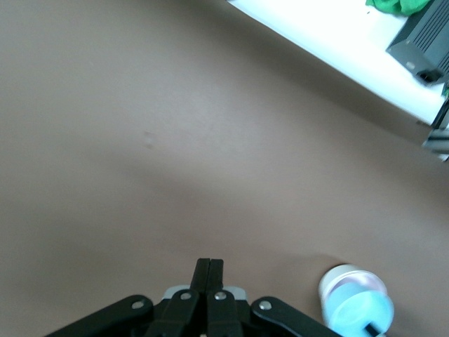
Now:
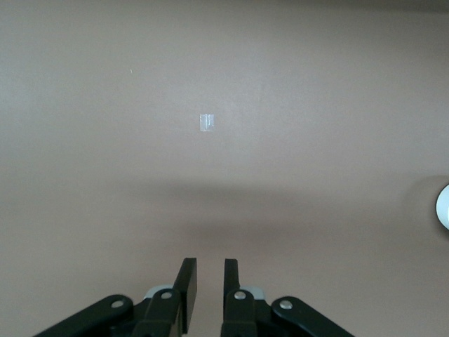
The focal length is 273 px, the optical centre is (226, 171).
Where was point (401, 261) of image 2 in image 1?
hidden
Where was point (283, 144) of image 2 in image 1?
[210, 185]
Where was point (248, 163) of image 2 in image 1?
[173, 190]
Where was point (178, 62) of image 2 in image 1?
[140, 75]
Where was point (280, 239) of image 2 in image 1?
[179, 267]
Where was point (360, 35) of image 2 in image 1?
[307, 116]
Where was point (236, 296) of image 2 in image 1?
on the gripper
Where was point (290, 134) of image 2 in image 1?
[219, 177]
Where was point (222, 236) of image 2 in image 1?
[126, 249]
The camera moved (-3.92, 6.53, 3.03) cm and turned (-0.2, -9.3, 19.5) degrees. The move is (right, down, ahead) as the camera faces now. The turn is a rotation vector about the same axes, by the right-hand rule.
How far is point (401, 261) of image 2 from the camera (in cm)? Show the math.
Match in image 1: hidden, so can't triangulate
Estimated depth ~ 50.0 cm
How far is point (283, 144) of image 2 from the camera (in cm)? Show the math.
Match in image 1: (210, 185)
Lens distortion: small
Corrected for the turn = (210, 185) rotated by (0.2, 9.3, -19.5) degrees = (259, 181)
Shift in y = 181 - 144 = 37 px
Pixels from centre = 181 - 171 = 10 px
Depth = (focal length * move down - pixels from centre * move ahead) / shift = (273 * 6.53 - 10 * 3.03) / 37 = (1782.69 - 30.3) / 37 = 1752.39 / 37 = 47.4 cm
